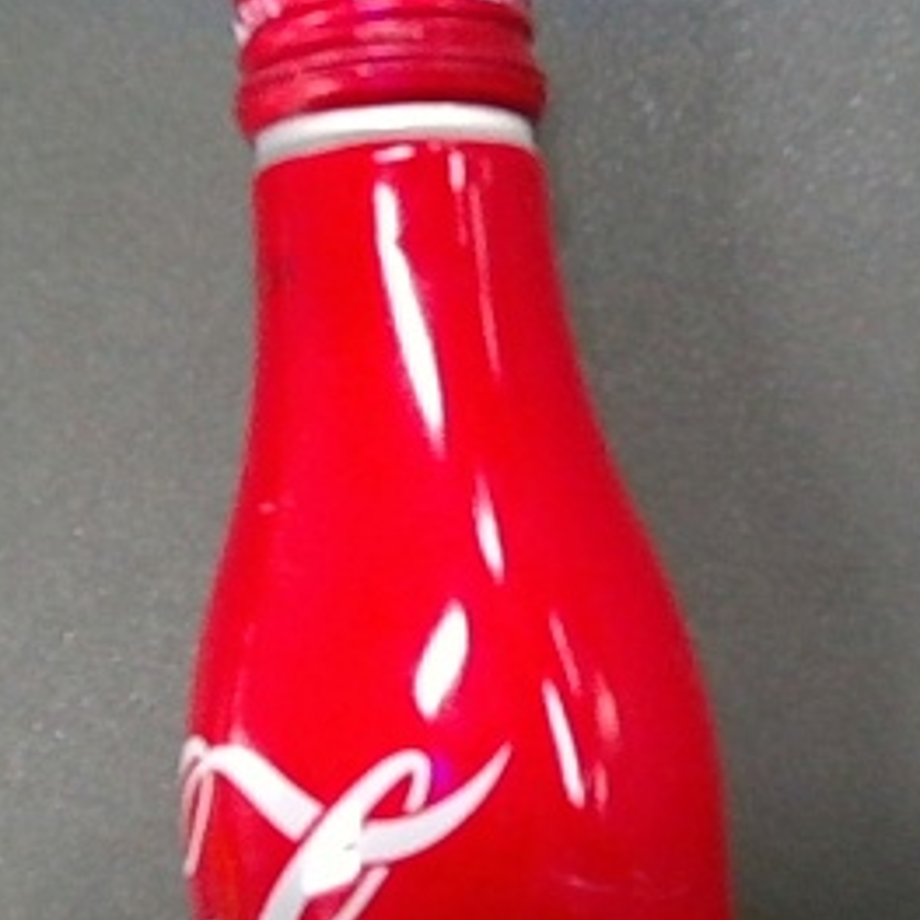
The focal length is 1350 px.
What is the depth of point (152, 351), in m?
0.158
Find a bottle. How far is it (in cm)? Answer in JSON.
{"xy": [456, 792], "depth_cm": 10.6}
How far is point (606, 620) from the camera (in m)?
0.113
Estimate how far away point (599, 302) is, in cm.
14.9
